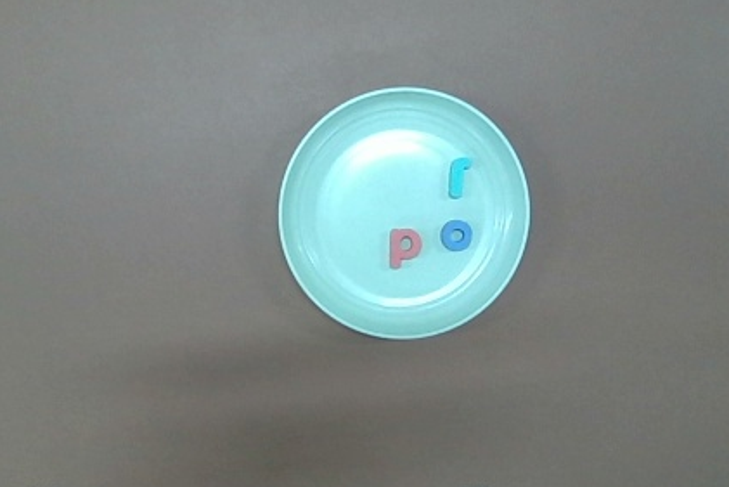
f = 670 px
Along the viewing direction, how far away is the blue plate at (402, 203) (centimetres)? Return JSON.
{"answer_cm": 54.7}
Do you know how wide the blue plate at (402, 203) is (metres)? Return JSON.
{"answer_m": 0.196}
